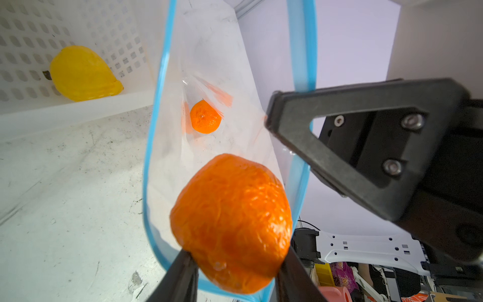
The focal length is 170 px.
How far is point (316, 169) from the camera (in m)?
0.080
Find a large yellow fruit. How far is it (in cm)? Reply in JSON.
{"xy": [84, 80], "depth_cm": 17.2}
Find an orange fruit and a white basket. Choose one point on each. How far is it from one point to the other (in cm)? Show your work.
Orange fruit: at (205, 116), depth ≈ 33.5 cm
White basket: at (41, 25), depth ≈ 18.6 cm
Offset in the image plane ≈ 16.7 cm
Depth offset = 33.5 - 18.6 = 14.9 cm
Distance = sqrt(offset in the image plane^2 + depth offset^2) = sqrt(16.7^2 + 14.9^2) = 22.4 cm
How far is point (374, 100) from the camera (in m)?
0.073
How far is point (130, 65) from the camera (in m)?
0.212
